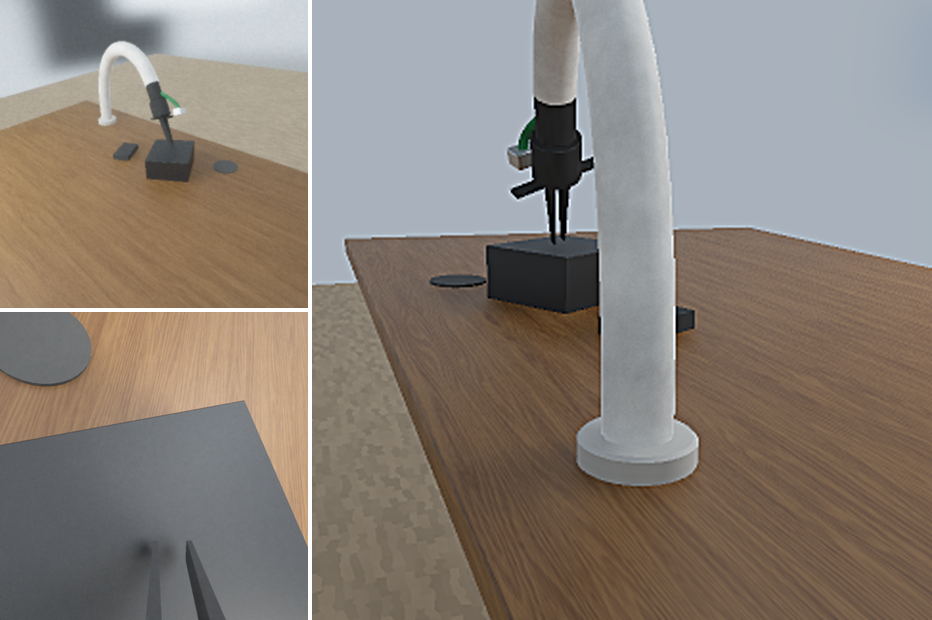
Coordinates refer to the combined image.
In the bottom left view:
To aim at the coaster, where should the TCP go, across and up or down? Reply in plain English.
105 millimetres left and 120 millimetres up should do it.

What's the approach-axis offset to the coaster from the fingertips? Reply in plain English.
Estimated 120 millimetres.

